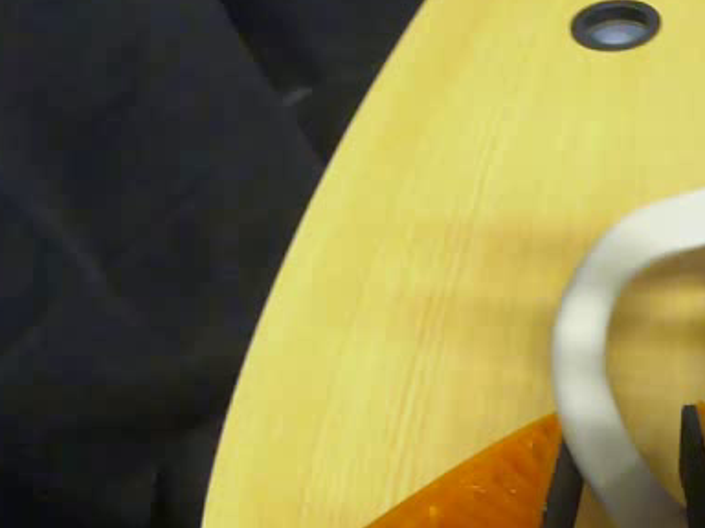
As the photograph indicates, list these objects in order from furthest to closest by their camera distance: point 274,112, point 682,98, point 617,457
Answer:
1. point 274,112
2. point 682,98
3. point 617,457

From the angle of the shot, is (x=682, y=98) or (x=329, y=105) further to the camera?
(x=329, y=105)

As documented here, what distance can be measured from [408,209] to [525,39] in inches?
4.79

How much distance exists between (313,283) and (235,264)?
40.9cm

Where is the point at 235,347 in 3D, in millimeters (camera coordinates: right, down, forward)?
(-141, 106, 666)

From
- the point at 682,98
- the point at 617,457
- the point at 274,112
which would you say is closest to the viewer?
the point at 617,457

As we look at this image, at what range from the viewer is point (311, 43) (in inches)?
21.70

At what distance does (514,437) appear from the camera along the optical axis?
0.447 feet

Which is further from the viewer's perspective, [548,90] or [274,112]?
[274,112]

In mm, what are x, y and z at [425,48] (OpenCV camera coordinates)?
(32, -127, 297)

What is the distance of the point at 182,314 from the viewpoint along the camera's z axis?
2.057 feet

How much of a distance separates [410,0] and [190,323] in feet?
1.399

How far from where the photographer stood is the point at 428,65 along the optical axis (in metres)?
0.287

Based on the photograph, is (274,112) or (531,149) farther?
(274,112)

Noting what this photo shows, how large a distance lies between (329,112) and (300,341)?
1.473 feet

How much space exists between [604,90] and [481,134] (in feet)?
0.192

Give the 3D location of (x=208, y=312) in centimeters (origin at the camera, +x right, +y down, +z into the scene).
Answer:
(-16.4, 6.2, 64.0)

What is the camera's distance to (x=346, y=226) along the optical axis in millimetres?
251

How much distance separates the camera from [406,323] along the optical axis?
0.703 feet

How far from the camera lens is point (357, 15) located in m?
0.509

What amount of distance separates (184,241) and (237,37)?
22.4cm

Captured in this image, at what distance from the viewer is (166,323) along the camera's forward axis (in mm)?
621

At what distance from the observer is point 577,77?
24.1 cm
